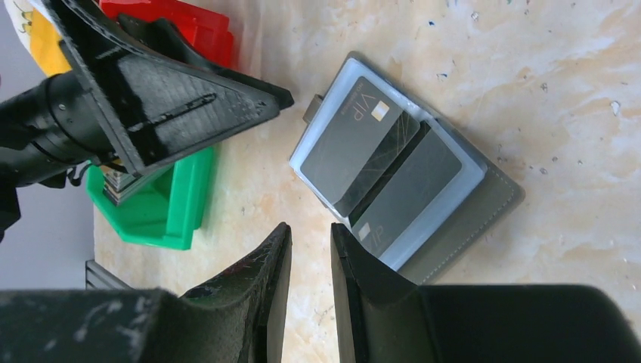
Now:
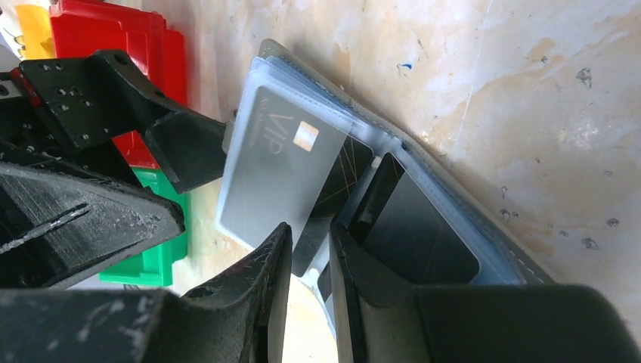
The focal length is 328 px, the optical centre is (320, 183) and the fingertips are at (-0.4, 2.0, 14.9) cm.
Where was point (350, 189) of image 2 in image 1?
[399, 149]
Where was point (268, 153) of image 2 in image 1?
[352, 119]
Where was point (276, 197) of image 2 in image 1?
[348, 150]
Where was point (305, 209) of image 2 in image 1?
[363, 161]
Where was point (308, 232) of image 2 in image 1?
[360, 179]
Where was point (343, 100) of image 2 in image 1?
[402, 92]
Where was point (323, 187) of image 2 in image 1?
[378, 146]
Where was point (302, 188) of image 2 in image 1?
[365, 147]
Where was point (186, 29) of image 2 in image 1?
[238, 32]
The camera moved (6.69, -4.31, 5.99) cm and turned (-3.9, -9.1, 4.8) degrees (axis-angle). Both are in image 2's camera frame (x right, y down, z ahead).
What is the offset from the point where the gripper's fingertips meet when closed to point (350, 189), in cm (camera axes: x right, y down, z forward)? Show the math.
Match in image 1: (399, 149)
Lens distortion: small
Without the rotation = (399, 149) rotated by (3.9, 9.1, -4.8) degrees = (454, 115)
Shift in x = 454 - 350 = 104 px
Pixels from centre = 454 - 320 = 134 px
Depth = (focal length * move right - pixels from centre * move ahead) / shift = (328 * 6.69 - 134 * 5.99) / 104 = (2194.32 - 802.66) / 104 = 1391.66 / 104 = 13.4 cm
Right of the camera = (x - centre x) * depth / focal length = (350 - 320) * 13.4 / 328 = 1.2 cm
Down from the camera = (y - centre y) * depth / focal length = (189 - 183) * 13.4 / 328 = 0.2 cm
Offset = (right, down, depth) - fingertips = (1.2, 0.2, 13.4) - (-0.4, 2.0, 14.9) = (1.6, -1.8, -1.5) cm
Between the fingers? no
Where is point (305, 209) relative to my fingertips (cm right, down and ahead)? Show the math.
Match in image 1: (363, 161)
Lens distortion: small
Without the rotation = (363, 161) rotated by (3.9, 9.1, -4.8) degrees = (415, 131)
Shift in x = 415 - 305 = 110 px
Pixels from centre = 415 - 320 = 95 px
Depth = (focal length * move right - pixels from centre * move ahead) / shift = (328 * 6.69 - 95 * 5.99) / 110 = (2194.32 - 569.05) / 110 = 1625.27 / 110 = 14.8 cm
Right of the camera = (x - centre x) * depth / focal length = (305 - 320) * 14.8 / 328 = -0.7 cm
Down from the camera = (y - centre y) * depth / focal length = (209 - 183) * 14.8 / 328 = 1.2 cm
Offset = (right, down, depth) - fingertips = (-0.7, 1.2, 14.8) - (-0.4, 2.0, 14.9) = (-0.3, -0.8, -0.1) cm
Between the fingers? maybe
